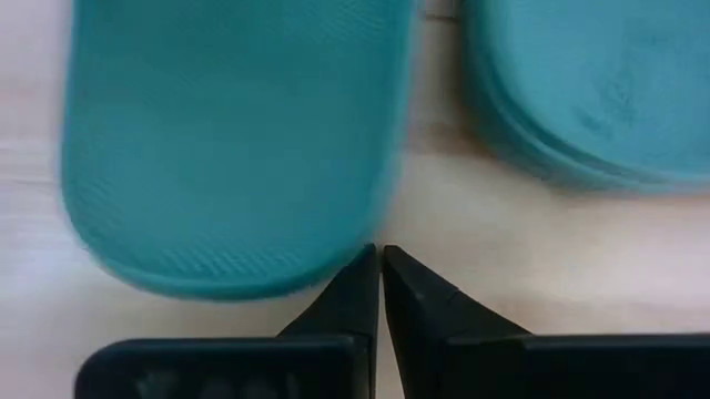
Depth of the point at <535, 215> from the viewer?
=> Roughly 11.7cm from the viewpoint.
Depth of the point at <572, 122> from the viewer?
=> Roughly 10.5cm from the viewpoint.
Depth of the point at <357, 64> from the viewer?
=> Roughly 11.4cm from the viewpoint.
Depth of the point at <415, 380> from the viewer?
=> Roughly 7.5cm from the viewpoint.
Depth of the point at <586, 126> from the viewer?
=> Roughly 10.5cm from the viewpoint.
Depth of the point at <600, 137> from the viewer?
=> Roughly 10.5cm from the viewpoint.
